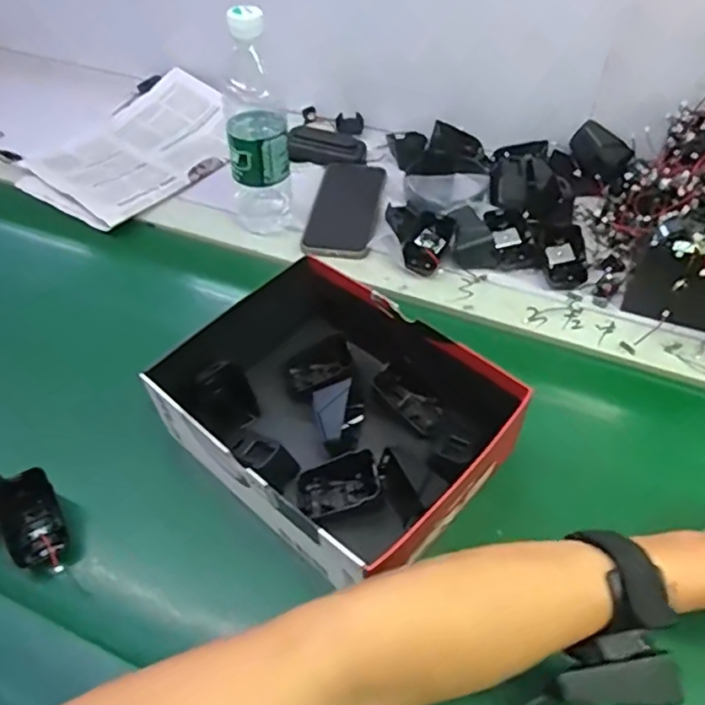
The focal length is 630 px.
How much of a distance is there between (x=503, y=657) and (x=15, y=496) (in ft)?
1.260

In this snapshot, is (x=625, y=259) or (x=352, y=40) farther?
(x=352, y=40)

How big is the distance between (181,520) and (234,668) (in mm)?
1035

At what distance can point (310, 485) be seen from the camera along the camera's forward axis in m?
0.509

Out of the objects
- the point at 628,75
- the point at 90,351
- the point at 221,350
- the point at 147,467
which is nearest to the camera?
the point at 221,350

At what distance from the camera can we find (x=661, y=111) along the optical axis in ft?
2.288

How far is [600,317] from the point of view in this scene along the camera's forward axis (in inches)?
24.50

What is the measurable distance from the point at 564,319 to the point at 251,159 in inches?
14.07

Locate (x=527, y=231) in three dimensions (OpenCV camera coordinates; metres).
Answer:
(0.189, -0.131, 0.680)

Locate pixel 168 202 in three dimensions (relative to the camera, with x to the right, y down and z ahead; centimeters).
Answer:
(-22.6, -18.4, 77.1)

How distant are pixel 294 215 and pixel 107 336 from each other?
0.482 m

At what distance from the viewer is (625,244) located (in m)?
0.681

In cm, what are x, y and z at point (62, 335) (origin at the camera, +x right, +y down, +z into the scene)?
(-49.6, -3.0, 107.5)

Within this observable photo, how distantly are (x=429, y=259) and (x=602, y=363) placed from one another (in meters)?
0.205

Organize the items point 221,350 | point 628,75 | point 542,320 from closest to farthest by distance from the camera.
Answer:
point 221,350 < point 542,320 < point 628,75

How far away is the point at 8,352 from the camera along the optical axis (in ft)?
3.645

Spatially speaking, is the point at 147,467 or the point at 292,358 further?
the point at 147,467

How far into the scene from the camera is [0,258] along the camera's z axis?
0.956 metres

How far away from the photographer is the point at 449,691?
1.029 ft

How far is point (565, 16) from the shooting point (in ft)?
3.520

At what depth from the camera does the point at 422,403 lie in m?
0.558

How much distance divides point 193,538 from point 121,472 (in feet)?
0.643

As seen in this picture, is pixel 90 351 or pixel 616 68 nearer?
pixel 616 68
